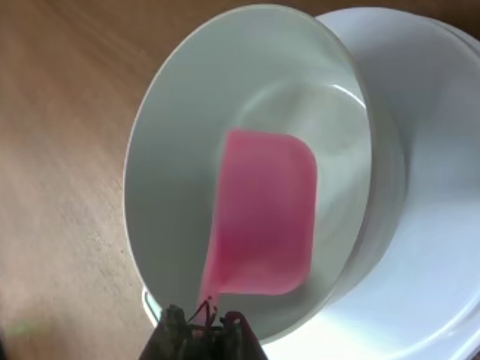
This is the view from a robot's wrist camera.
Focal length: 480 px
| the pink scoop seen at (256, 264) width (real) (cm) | 2.9 |
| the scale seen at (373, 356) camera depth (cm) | 17.3 |
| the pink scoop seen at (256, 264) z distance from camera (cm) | 13.4 |
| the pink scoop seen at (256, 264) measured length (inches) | 1.9 |
